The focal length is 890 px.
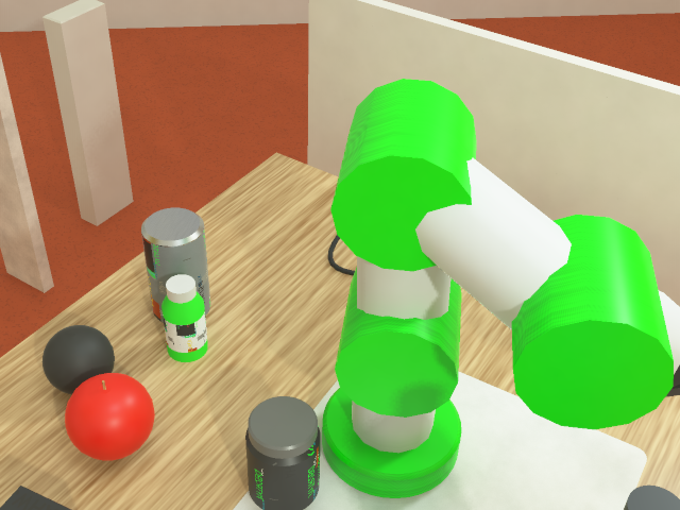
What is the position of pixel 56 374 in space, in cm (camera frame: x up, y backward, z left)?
(-11.7, -87.6, 27.8)

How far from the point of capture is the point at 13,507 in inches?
28.67

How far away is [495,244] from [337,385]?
372 mm

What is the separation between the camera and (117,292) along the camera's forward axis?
1040 millimetres

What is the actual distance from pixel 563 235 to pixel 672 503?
8.38 inches

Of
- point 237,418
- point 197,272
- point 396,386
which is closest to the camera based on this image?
point 396,386

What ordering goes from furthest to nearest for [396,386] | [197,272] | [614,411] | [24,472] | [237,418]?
[197,272]
[237,418]
[24,472]
[396,386]
[614,411]

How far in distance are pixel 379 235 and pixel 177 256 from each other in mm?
346

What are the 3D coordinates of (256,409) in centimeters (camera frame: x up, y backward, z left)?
(-13.5, -78.2, 7.3)

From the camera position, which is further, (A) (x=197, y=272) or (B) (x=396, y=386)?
(A) (x=197, y=272)

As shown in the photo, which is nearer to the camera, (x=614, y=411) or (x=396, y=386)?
(x=614, y=411)

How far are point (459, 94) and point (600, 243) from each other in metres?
0.600

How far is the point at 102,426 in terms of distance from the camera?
807mm

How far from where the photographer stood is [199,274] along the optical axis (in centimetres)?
96.4

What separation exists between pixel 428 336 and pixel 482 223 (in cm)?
13.3

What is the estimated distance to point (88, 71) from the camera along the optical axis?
2387 mm

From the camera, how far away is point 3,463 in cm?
84.8

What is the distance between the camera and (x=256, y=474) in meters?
0.781

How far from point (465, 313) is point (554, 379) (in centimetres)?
44.4

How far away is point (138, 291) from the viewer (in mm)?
1042

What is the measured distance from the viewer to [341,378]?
74.9cm

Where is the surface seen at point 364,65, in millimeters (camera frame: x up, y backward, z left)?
(262, -1234, -35)
